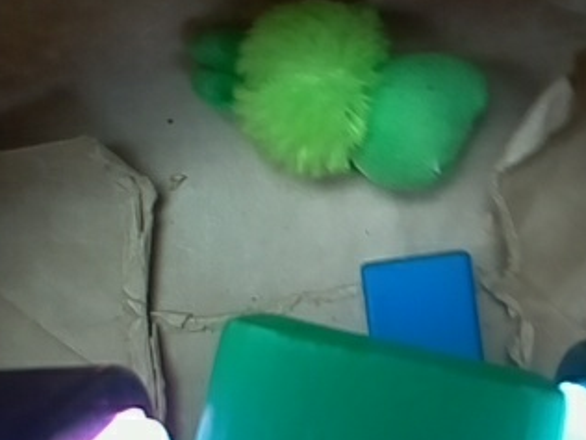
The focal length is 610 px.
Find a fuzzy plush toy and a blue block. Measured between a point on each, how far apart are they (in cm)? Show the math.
Fuzzy plush toy: pixel (314, 88), depth ≈ 14.8 cm
Blue block: pixel (421, 297), depth ≈ 16.4 cm
Offset across the image ≈ 6.0 cm
Depth offset = 16.4 - 14.8 = 1.6 cm
Distance = √(offset across the image² + depth offset²) = √(6.0² + 1.6²) = 6.2 cm
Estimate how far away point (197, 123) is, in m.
0.178
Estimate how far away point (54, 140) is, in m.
0.175
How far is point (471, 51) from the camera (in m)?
0.184
